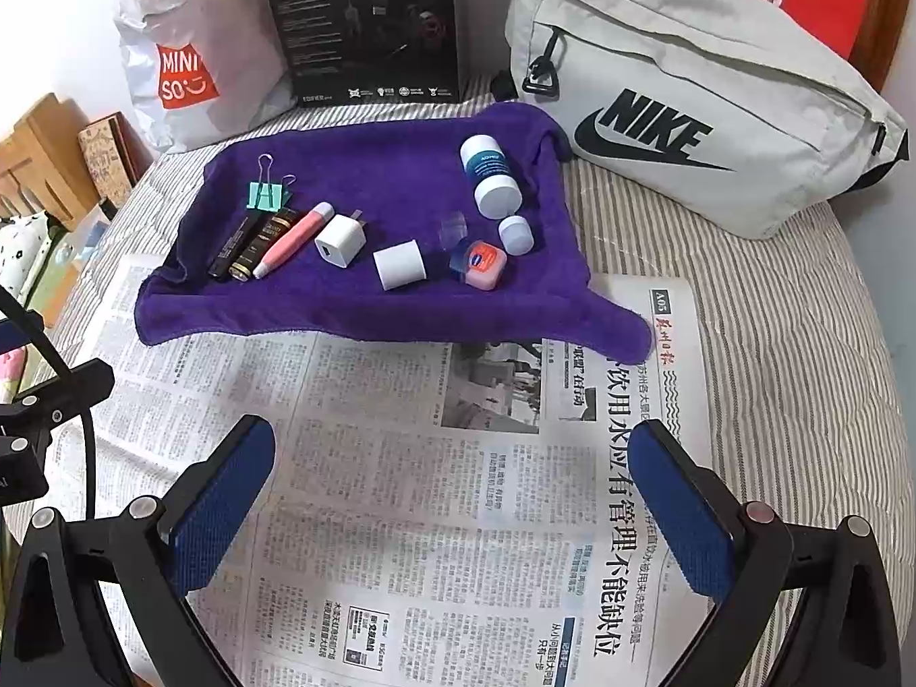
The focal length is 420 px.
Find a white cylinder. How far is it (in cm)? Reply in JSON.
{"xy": [401, 264], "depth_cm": 28.2}
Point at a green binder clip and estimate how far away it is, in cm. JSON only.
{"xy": [266, 195], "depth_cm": 35.4}
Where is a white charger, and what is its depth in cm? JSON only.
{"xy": [340, 242], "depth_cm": 29.7}
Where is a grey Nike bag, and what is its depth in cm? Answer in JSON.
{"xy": [694, 99], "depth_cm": 26.3}
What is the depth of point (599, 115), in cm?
32.0
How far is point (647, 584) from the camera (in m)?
0.178
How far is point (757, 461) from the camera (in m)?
0.209
